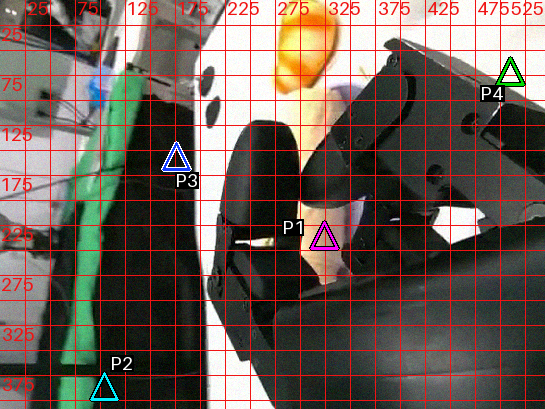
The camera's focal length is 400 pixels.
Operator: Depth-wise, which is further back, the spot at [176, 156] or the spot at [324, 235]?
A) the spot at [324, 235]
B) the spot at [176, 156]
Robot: B) the spot at [176, 156]
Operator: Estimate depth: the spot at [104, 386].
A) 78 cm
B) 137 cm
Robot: A) 78 cm
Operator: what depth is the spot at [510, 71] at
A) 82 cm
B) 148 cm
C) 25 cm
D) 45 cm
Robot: C) 25 cm
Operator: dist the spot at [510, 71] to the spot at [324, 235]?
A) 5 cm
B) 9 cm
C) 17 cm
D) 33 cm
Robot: C) 17 cm
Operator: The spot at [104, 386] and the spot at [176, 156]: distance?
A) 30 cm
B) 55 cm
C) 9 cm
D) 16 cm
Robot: B) 55 cm
